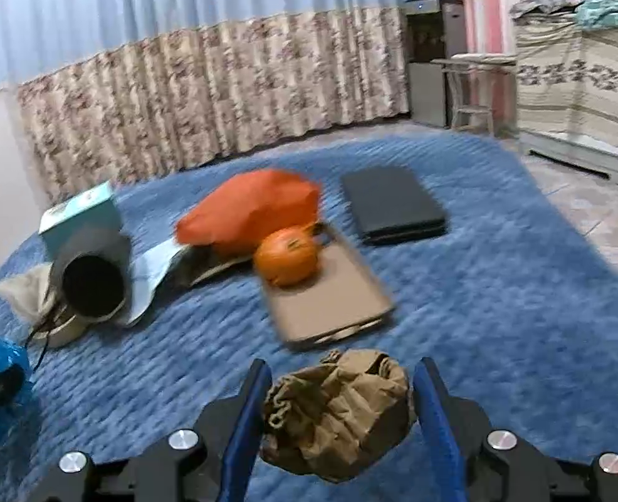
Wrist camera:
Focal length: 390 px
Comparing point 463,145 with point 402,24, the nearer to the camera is point 463,145.
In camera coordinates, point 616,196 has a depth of 1.38 m.
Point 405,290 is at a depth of 0.26 m.
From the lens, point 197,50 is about 2.15 m away.
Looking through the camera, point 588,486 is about 0.05 m away.
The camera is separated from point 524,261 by 0.26 m.
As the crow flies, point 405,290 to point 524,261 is 0.10 m.
